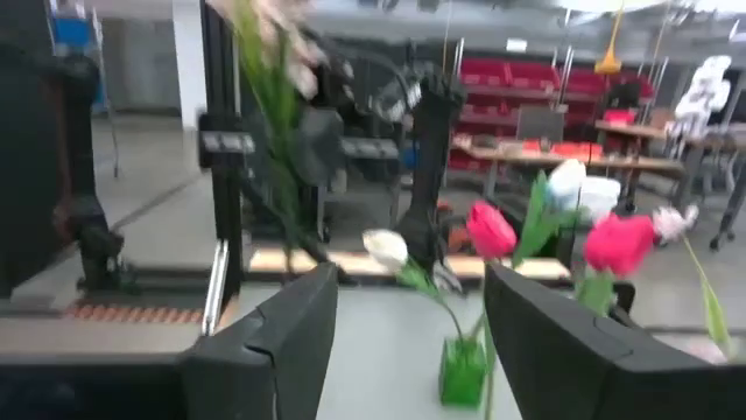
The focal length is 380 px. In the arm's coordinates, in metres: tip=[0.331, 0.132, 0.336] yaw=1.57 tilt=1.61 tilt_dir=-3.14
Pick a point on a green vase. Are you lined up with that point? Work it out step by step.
Green vase: at (462, 359)
Spot straight below the gripper: below the image
Offset right in the image: about 0.101 m
Offset up in the image: about 0.297 m
Image right, in the arm's axes = (cos(yaw), sin(yaw)) = (cos(1.57), sin(1.57)) = (0.001, 1.000)
Image up, in the arm's axes = (-sin(yaw), cos(yaw)) = (-1.000, 0.001)
Move = offset right * image right + offset up * image up = 0.101 * (0.001, 1.000) + 0.297 * (-1.000, 0.001) = (-0.297, 0.101) m
Goal = tip + move = (0.331, 0.132) + (-0.297, 0.101) = (0.034, 0.233) m
Distance to move = sqrt((-0.297)^2 + 0.101^2) = 0.314 m
Lined up (within 0.02 m)? 0.314 >= 0.02, so no
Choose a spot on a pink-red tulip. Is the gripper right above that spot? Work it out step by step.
Pink-red tulip: at (491, 231)
Spot straight below the gripper: below the image
Offset right in the image: about 0.080 m
Offset up in the image: about 0.177 m
Image right, in the arm's axes = (cos(yaw), sin(yaw)) = (cos(1.57), sin(1.57)) = (0.001, 1.000)
Image up, in the arm's axes = (-sin(yaw), cos(yaw)) = (-1.000, 0.001)
Move = offset right * image right + offset up * image up = 0.080 * (0.001, 1.000) + 0.177 * (-1.000, 0.001) = (-0.177, 0.080) m
Goal = tip + move = (0.331, 0.132) + (-0.177, 0.080) = (0.154, 0.212) m
Distance to move = sqrt((-0.177)^2 + 0.080^2) = 0.194 m
Lined up (within 0.02 m)? 0.194 >= 0.02, so no
